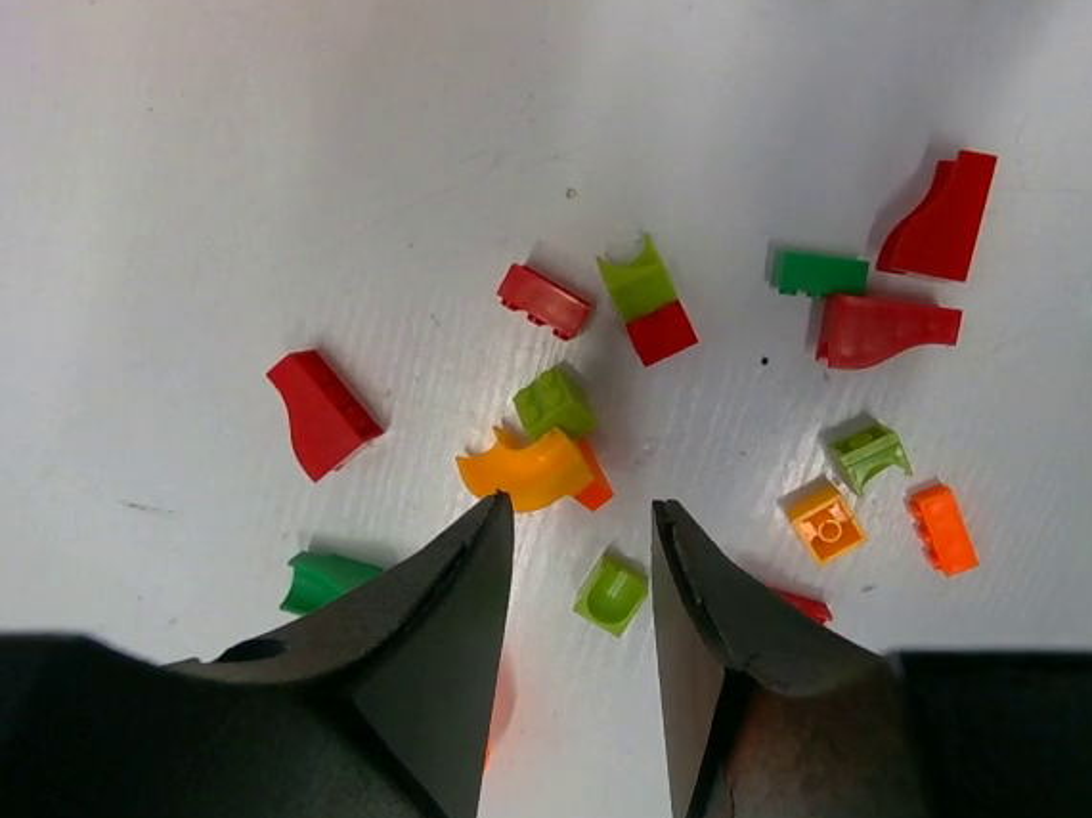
### Would tapping the tiny orange plastic brick located at (827,524) from the left move it closer to the middle of the image?
1: no
2: yes
1: no

### Would light from a torch held at the orange curved lego located at (546,471) have to travel left or right across the picture to reach the tiny orange plastic brick located at (827,524)?
1: left
2: right
2: right

